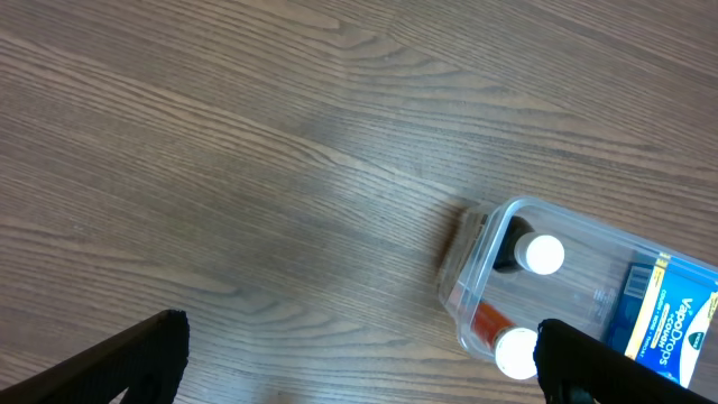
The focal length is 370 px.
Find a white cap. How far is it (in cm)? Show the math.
Position in the image: (540, 253)
Edge pixels: (535, 272), (542, 234)
Span in the image = √((542 - 535)² + (272 - 234)²) = 39 px
Real span ≈ 2.8 cm
Distance from the camera = focal length · real span / span in the image = 370 · 2.8 / 39 = 26.6 cm
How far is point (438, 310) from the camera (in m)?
0.382
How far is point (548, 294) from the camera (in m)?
0.393
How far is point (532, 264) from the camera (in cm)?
26.6
